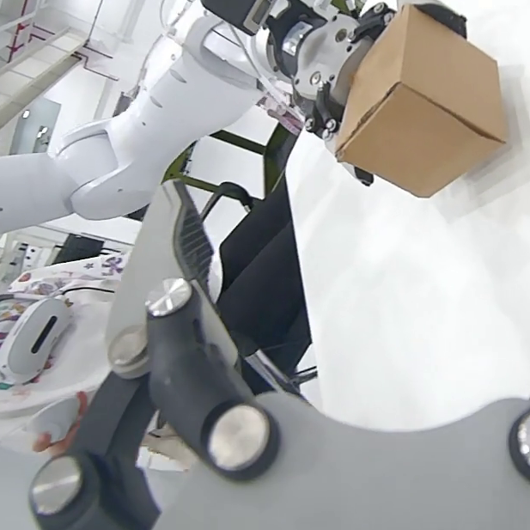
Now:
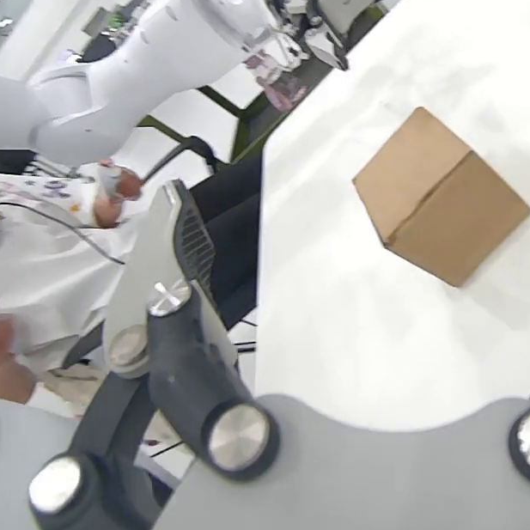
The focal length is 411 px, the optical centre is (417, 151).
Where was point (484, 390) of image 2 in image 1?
[524, 345]
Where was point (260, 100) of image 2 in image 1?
[278, 132]
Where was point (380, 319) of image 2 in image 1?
[415, 302]
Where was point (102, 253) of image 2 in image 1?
hidden
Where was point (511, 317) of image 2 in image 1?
out of view
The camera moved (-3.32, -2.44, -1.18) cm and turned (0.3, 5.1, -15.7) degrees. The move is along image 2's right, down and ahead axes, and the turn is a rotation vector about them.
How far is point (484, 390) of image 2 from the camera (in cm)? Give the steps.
Same point in image 1: (524, 345)
Lens distortion: too large to triangulate
Estimated depth: about 25.1 cm
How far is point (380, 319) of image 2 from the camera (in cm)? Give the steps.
Same point in image 1: (415, 302)
Lens distortion: small
With the camera's turn undone = (415, 302) rotated by (-0.3, -5.1, 15.7) degrees = (337, 295)
Shift in x = 337 - 380 = -43 px
Pixels from centre = 337 - 417 = -80 px
Depth = (focal length * move right - pixels from centre * move ahead) / shift = (411 * (-3.32) - (-80) * (-1.18)) / (-43) = (-1364.52 - 94.4) / (-43) = -1458.92 / (-43) = 33.9 cm
